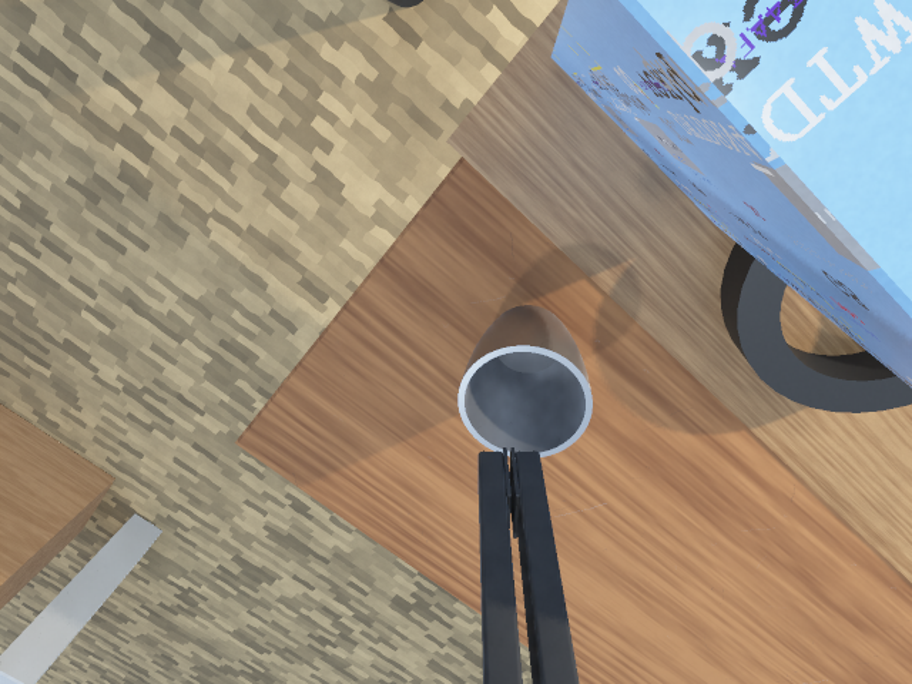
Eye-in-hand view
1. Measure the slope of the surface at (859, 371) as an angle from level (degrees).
90°.
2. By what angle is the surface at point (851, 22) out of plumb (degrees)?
90°.
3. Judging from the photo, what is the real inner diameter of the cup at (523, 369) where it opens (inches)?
2.0 inches.
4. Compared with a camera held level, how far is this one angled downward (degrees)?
62°.
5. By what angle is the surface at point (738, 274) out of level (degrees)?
89°.
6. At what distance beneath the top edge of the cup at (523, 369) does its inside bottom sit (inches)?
2.3 inches.
